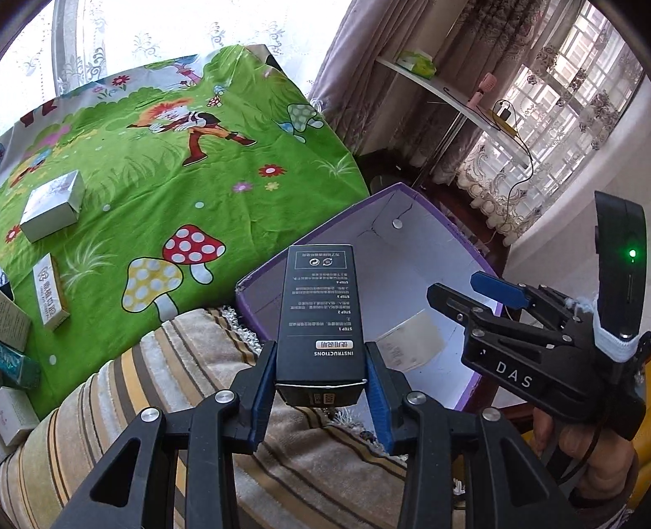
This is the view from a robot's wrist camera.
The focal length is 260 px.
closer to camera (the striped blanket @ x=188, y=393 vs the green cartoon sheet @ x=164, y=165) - The striped blanket.
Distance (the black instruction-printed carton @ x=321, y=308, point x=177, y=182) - 10.1 inches.
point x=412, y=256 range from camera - 17.2 inches.
